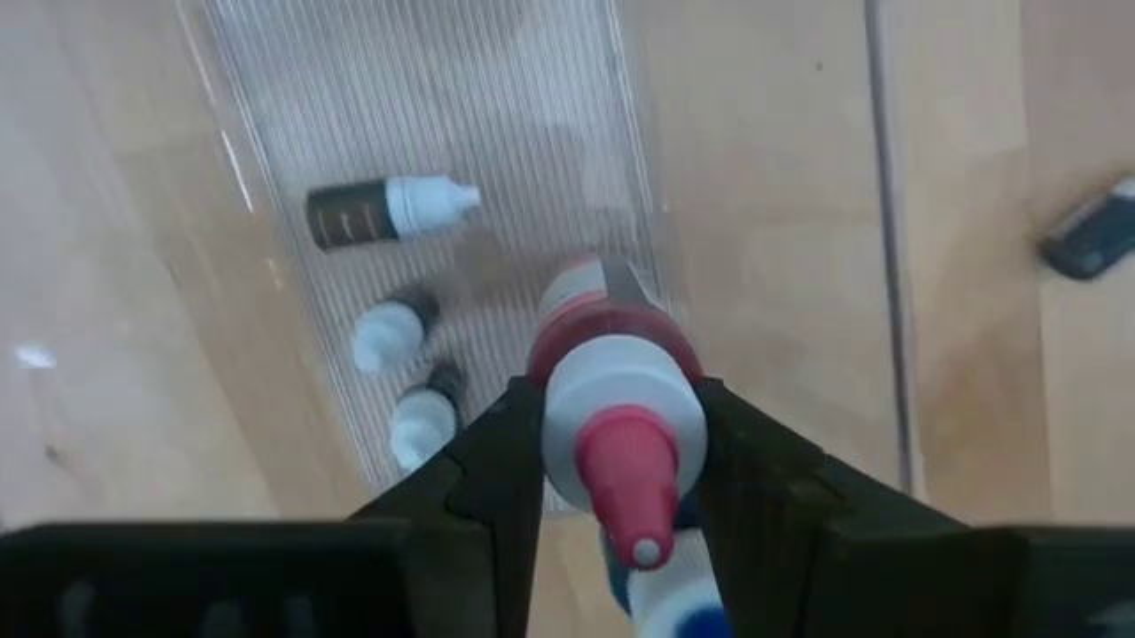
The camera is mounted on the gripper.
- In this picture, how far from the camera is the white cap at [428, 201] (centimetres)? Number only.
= 16.4
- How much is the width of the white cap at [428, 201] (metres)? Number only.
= 0.015
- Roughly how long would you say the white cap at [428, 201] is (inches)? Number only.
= 1.0
